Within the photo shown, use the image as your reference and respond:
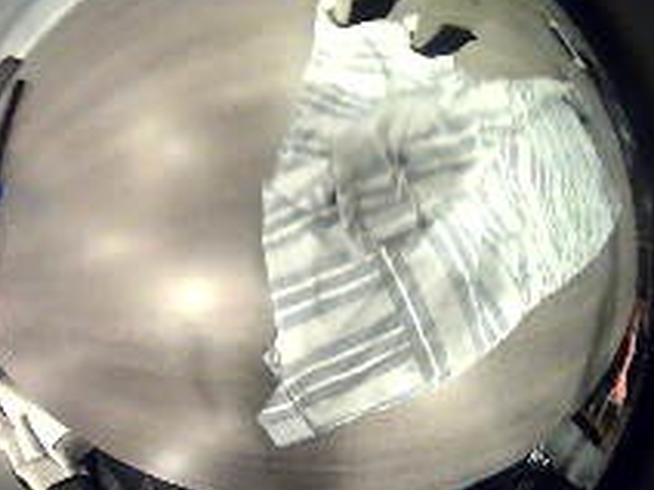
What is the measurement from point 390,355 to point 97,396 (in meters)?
0.41

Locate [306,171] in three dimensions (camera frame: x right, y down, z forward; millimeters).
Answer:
(-14, -60, 187)

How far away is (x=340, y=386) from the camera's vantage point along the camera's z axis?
0.15m

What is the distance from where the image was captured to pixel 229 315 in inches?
7.88

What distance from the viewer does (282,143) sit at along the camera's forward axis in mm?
206

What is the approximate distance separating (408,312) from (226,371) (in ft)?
0.59

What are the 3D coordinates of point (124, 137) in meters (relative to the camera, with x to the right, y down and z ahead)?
(-0.232, -0.146, 0.197)

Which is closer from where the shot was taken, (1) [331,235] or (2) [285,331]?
(2) [285,331]

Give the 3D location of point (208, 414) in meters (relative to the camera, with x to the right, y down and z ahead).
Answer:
(-0.121, 0.196, 0.196)

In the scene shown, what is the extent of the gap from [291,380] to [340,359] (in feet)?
0.13

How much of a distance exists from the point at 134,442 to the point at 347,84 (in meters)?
0.54

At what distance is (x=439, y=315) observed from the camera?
171 millimetres

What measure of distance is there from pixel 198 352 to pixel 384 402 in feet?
0.60

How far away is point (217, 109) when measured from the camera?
20.4 centimetres

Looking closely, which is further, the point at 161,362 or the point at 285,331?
the point at 161,362

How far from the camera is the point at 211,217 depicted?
0.20 meters

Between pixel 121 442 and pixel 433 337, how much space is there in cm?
45.9

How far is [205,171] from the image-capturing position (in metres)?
0.20

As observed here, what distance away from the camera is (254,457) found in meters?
0.20

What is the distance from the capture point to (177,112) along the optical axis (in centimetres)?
20.2
